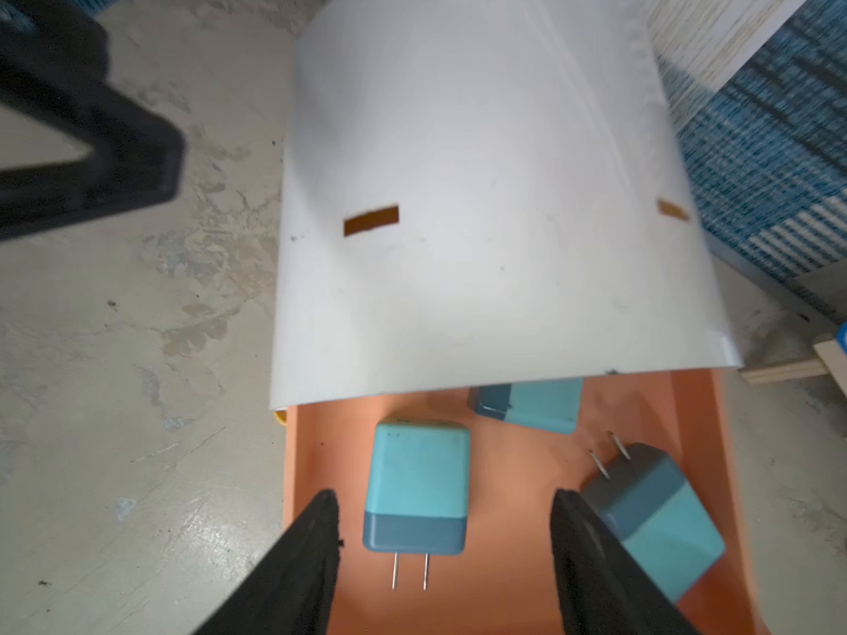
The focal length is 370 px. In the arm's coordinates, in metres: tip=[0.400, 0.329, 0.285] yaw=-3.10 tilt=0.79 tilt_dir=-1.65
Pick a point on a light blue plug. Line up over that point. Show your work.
Light blue plug: at (418, 474)
Spot straight below the gripper: (433, 487)
Gap right in the picture ~ -0.007 m
Gap up in the picture ~ 0.004 m
Picture right, in the arm's axes = (cos(yaw), sin(yaw)) = (cos(-3.10), sin(-3.10)) = (-0.999, -0.042)
Picture up, in the arm's axes = (-sin(yaw), cos(yaw)) = (0.042, -0.999)
Move = gap right * picture right + gap up * picture up = -0.007 * (-0.999, -0.042) + 0.004 * (0.042, -0.999) = (0.007, -0.004) m
New position = tip + move = (0.400, 0.329) + (0.007, -0.004) = (0.407, 0.325) m
Distance to move = sqrt(0.007**2 + (-0.004)**2) = 0.008 m
Lined up to begin with (within 0.02 m)? 0.008 < 0.02, so yes
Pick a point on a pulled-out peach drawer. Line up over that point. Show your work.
Pulled-out peach drawer: at (519, 480)
Spot straight below the gripper: (433, 487)
Gap right in the picture ~ 0.043 m
Gap up in the picture ~ -0.001 m
Picture right, in the arm's axes = (cos(yaw), sin(yaw)) = (cos(-3.10), sin(-3.10)) = (-0.999, -0.042)
Picture up, in the arm's axes = (-sin(yaw), cos(yaw)) = (0.042, -0.999)
Move = gap right * picture right + gap up * picture up = 0.043 * (-0.999, -0.042) + (-0.001) * (0.042, -0.999) = (-0.043, -0.001) m
New position = tip + move = (0.400, 0.329) + (-0.043, -0.001) = (0.357, 0.328) m
Distance to move = sqrt((-0.043)**2 + (-0.001)**2) = 0.043 m
Lined up to begin with (within 0.02 m)? 0.043 >= 0.02, so no
